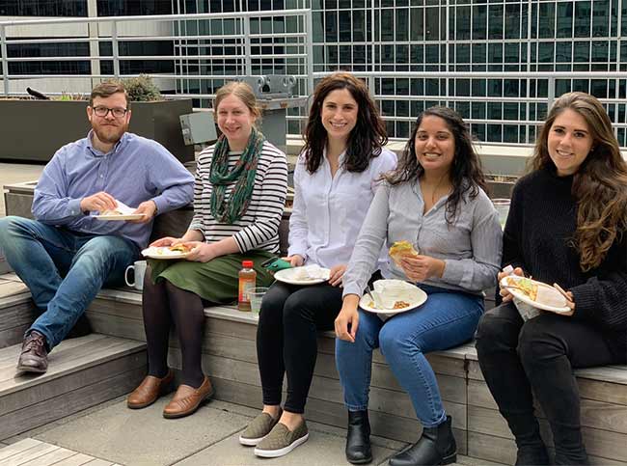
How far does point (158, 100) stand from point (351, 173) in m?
5.00

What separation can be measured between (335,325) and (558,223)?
84cm

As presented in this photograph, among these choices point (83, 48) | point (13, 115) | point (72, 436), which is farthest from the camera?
point (83, 48)

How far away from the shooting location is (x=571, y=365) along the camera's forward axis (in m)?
2.88

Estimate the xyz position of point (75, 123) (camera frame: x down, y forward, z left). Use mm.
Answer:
(-1076, 9000, 2326)

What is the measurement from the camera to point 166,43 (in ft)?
69.3

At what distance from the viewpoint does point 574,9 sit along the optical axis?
58.1 feet

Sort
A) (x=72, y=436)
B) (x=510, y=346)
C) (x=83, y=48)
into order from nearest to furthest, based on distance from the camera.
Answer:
(x=510, y=346)
(x=72, y=436)
(x=83, y=48)

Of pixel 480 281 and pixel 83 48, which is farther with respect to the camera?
pixel 83 48

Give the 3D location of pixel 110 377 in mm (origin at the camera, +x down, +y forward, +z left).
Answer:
(633, 4023, 888)

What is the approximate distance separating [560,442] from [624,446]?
0.25 m

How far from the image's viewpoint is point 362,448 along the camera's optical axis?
3.21 m

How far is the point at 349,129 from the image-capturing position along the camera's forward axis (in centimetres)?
364

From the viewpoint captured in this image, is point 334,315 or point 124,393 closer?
point 334,315

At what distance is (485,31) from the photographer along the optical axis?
1869cm

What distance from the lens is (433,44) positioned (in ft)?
63.0

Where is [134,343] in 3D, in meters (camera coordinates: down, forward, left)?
(0.51, 4.21, 0.82)

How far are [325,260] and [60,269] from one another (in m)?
1.41

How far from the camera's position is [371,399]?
3.46 m

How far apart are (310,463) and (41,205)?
6.17 feet

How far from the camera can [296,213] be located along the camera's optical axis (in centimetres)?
384

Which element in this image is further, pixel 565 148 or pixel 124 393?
pixel 124 393

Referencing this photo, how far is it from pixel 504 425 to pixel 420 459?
0.33 m
